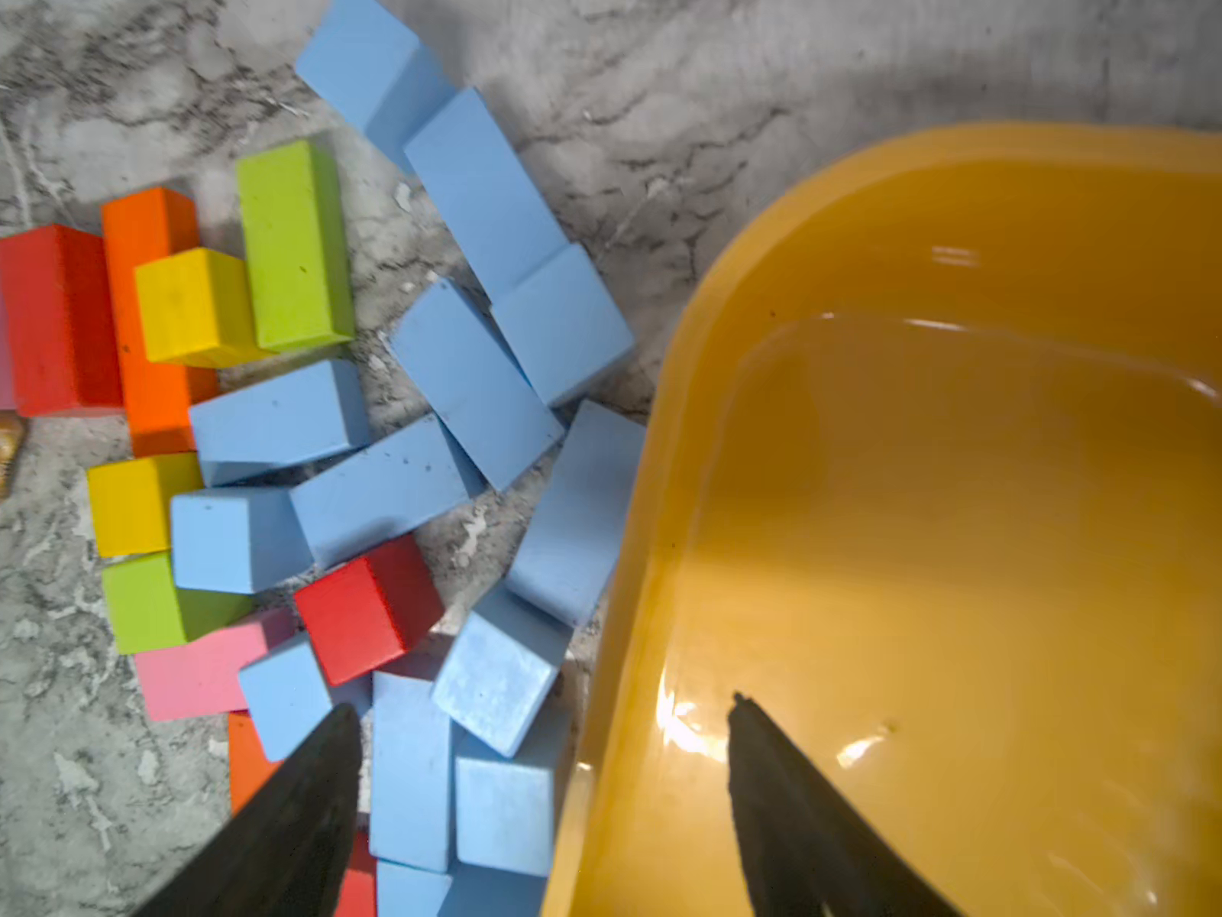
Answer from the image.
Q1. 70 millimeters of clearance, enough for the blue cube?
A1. Yes.

